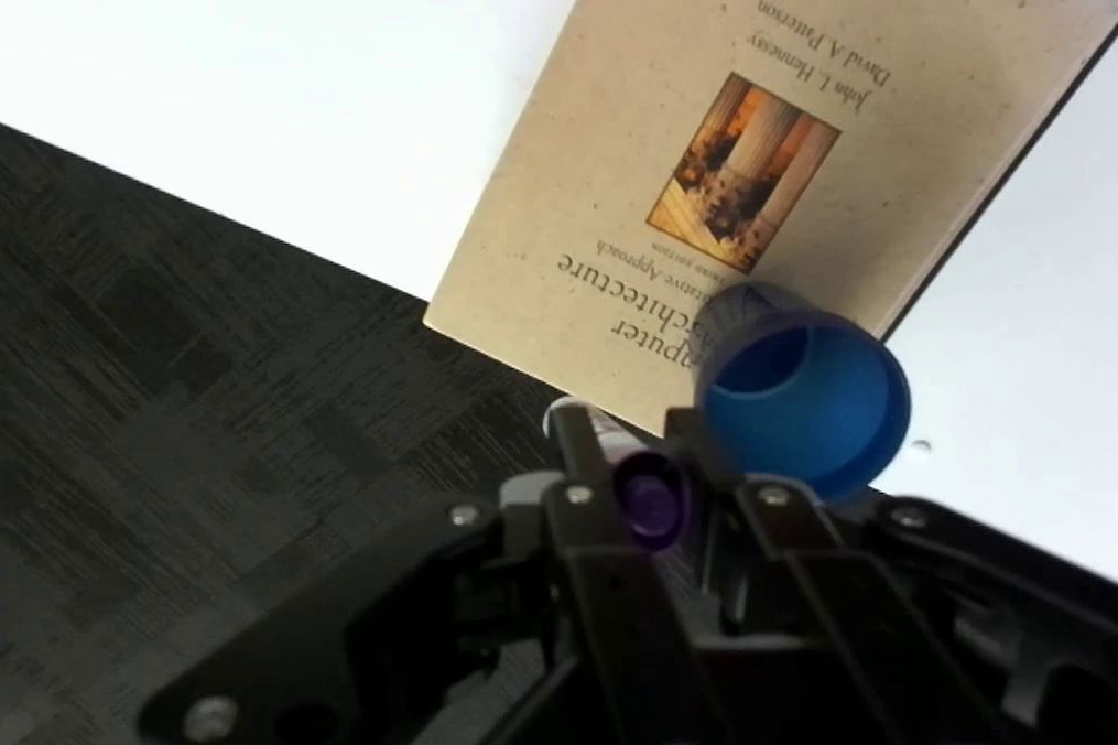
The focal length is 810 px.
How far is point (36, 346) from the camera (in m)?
1.194
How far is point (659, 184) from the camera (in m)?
0.344
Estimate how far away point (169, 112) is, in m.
0.439
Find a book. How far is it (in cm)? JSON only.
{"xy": [756, 172], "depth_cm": 34.0}
